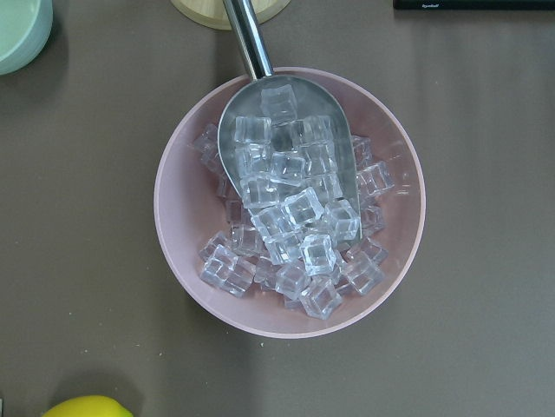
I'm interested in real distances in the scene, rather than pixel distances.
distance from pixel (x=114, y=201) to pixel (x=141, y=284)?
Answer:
~8.5 cm
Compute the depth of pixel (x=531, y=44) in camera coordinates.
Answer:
~39.0 cm
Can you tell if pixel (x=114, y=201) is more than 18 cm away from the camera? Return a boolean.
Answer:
true
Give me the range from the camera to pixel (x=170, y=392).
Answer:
~38.3 cm
